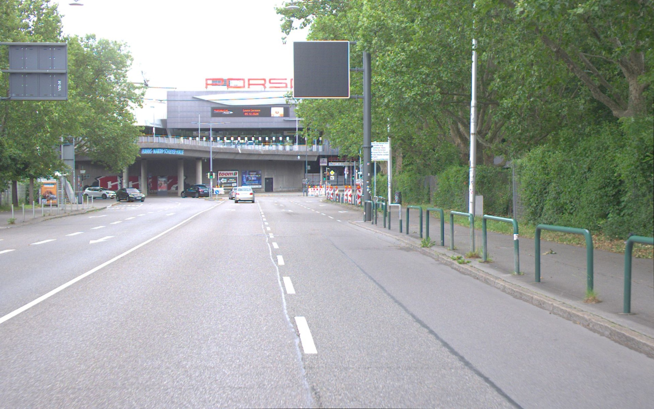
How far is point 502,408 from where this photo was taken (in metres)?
8.16

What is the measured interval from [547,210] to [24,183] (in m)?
50.1

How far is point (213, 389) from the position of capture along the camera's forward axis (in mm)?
8924

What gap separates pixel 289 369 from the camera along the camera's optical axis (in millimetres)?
9815

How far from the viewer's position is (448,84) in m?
48.5

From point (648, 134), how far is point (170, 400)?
18968mm

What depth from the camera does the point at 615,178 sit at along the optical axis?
92.3 feet

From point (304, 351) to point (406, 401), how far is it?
2.61 metres

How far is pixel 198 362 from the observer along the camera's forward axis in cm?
1035

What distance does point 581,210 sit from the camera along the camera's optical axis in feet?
104

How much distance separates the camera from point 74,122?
69978 mm

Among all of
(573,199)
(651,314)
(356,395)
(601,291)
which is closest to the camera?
(356,395)

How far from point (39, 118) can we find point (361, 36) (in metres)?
23.9

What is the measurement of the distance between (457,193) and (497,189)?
40.8 feet

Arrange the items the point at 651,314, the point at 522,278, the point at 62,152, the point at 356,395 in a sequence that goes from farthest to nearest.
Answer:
the point at 62,152 > the point at 522,278 > the point at 651,314 > the point at 356,395

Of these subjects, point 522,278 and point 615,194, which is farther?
point 615,194

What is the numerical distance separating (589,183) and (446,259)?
24.0ft

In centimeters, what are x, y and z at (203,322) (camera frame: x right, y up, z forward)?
(-137, -137, 1317)

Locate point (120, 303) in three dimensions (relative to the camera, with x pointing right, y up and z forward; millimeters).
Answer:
(-2656, -1338, 15196)

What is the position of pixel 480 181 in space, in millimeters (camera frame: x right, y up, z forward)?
(7064, 845, 53124)

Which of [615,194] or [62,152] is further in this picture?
[62,152]

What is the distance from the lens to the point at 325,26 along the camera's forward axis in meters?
54.4

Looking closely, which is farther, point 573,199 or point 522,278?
point 573,199
